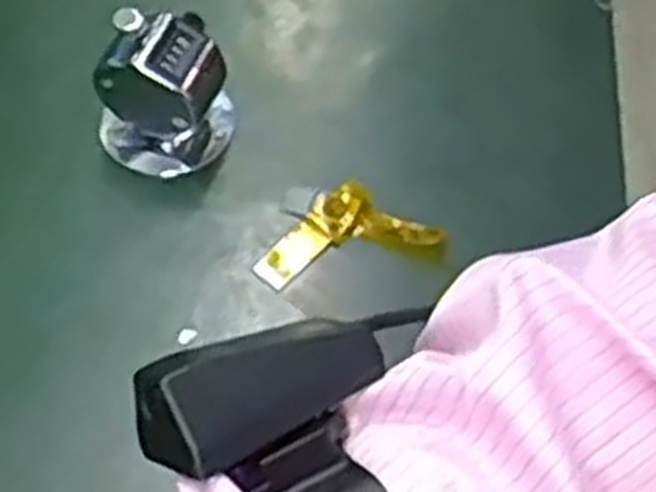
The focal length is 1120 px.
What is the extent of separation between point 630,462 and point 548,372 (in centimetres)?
3.7

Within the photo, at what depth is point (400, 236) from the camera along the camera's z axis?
43.3cm

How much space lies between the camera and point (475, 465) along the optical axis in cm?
31.4

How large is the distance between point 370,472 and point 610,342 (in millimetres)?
80

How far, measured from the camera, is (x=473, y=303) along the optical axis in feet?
1.123

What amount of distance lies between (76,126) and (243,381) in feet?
0.620

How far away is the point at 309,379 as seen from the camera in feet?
1.066

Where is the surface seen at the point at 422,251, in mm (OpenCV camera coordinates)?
(36, 2, 430)

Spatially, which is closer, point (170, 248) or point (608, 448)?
point (608, 448)

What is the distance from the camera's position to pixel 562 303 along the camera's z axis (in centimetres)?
33.0

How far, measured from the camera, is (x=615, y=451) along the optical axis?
1.057 ft

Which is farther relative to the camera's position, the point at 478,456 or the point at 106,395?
the point at 106,395

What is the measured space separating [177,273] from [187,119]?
0.059 meters

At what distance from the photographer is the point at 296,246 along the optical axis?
42.9cm

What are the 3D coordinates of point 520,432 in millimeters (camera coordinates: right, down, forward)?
(52, 50, 301)

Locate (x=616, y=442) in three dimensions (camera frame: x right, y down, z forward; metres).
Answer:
(0.084, 0.057, 0.323)

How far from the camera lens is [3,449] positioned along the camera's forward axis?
1.286 feet

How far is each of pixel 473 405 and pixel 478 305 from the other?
41mm

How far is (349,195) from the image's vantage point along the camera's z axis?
0.436 meters

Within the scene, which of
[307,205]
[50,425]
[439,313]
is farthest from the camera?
[307,205]

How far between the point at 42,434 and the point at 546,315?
180mm

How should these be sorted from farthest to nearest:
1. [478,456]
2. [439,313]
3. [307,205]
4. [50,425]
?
1. [307,205]
2. [50,425]
3. [439,313]
4. [478,456]

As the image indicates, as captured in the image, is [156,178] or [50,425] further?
[156,178]
